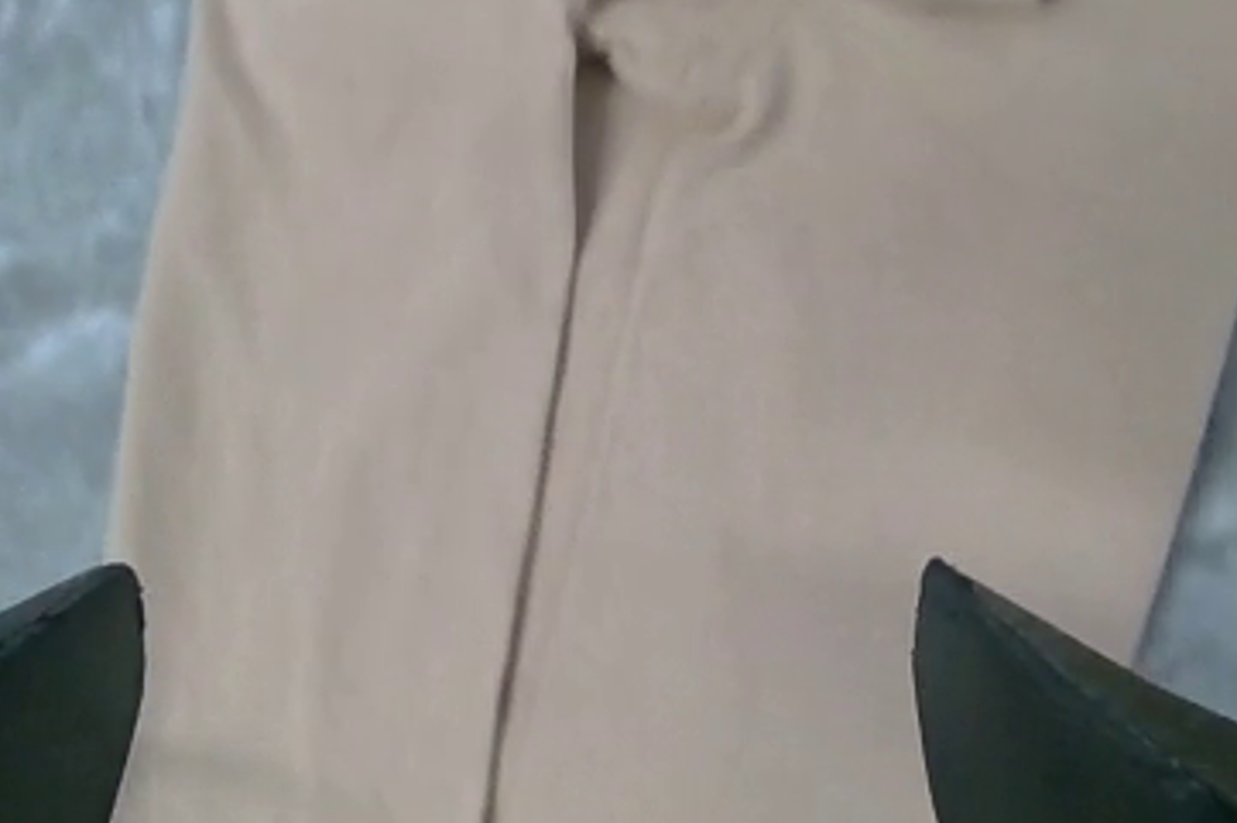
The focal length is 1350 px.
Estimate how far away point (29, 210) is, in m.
0.335
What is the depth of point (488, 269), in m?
0.295
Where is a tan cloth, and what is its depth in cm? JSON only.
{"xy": [577, 399], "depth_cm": 29.2}
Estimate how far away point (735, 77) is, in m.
0.273
